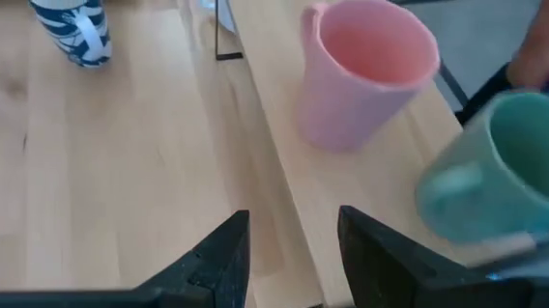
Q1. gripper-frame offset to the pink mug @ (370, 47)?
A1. Right: 0.074 m, up: 0.062 m, forward: 0.168 m

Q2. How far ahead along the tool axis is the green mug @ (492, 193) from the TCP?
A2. Approximately 0.076 m

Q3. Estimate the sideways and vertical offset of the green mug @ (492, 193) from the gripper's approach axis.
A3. Right: 0.128 m, down: 0.021 m

